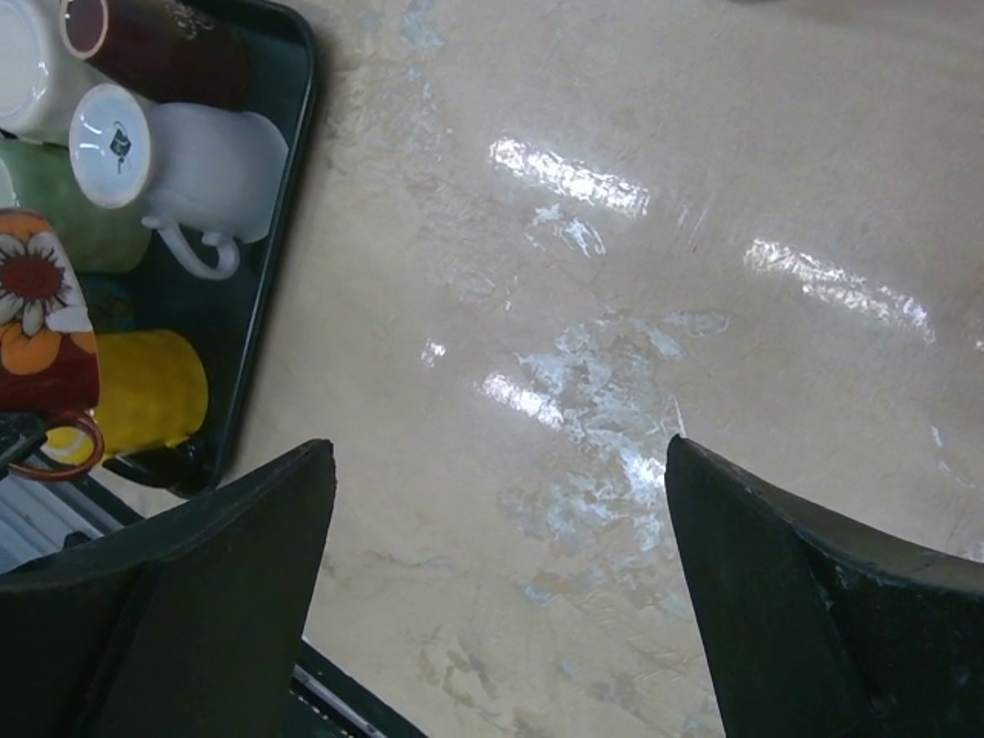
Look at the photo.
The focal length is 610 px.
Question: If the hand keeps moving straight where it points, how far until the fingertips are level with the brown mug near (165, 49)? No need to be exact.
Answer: 291 mm

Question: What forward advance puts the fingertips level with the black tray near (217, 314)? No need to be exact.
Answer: 233 mm

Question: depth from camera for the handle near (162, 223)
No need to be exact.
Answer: 357 mm

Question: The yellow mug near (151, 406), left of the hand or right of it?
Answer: Left

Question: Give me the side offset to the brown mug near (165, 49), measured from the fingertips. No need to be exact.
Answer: Left by 198 mm

